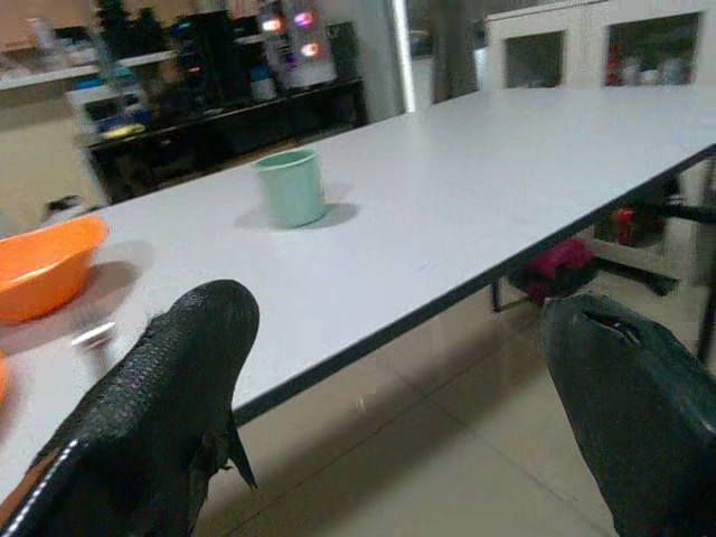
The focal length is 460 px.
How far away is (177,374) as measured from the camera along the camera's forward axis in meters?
0.07

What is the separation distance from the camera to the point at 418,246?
0.45 m

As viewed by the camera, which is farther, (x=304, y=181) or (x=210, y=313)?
(x=304, y=181)

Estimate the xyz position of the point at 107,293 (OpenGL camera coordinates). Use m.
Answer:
(-0.265, -0.024, -0.478)

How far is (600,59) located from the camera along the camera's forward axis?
1.23m

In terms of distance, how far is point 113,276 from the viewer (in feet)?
1.69

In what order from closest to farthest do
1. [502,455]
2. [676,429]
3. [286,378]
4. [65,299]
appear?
[676,429] < [286,378] < [65,299] < [502,455]

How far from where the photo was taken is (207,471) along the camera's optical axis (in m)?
0.08

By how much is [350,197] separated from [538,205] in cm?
23.8

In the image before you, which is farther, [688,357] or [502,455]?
[502,455]

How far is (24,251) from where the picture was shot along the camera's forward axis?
1.723ft

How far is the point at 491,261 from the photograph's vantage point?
396 mm

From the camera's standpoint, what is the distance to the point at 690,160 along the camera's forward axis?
53.0cm

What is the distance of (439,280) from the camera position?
384mm

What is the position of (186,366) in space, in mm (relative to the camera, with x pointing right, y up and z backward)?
(-27, -15, -70)

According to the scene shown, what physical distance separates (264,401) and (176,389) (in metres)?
0.24

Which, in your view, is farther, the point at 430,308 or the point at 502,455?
the point at 502,455

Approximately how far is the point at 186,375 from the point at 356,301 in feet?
1.01

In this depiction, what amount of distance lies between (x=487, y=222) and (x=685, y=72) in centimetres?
108.2

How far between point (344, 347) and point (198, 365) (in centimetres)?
25.5

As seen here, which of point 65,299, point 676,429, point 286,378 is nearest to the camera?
point 676,429

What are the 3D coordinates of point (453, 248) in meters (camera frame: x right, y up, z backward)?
(0.087, 0.020, -0.429)
